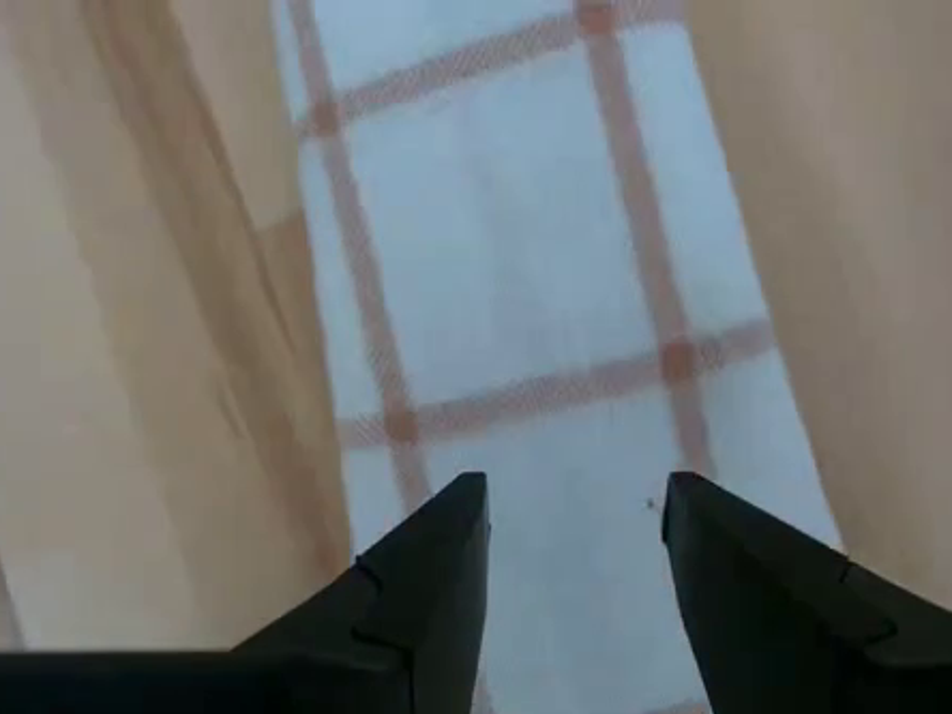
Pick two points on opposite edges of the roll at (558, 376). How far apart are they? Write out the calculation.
True size ≈ 9.8 cm
Endpoints: (336, 410), (772, 344)
Apparent size = √((772 − 336)² + (410 − 344)²) = 441 px
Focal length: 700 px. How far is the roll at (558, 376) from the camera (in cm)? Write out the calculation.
Depth = focal length × true size ÷ apparent size = 700 × 9.8 ÷ 441 = 15.6 cm
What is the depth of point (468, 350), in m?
0.157
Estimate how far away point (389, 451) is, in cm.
16.0
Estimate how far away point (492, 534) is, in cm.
15.6
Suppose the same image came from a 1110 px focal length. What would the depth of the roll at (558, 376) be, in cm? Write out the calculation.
Depth = focal length × true size ÷ apparent size = 1110 × 9.8 ÷ 441 = 24.7 cm
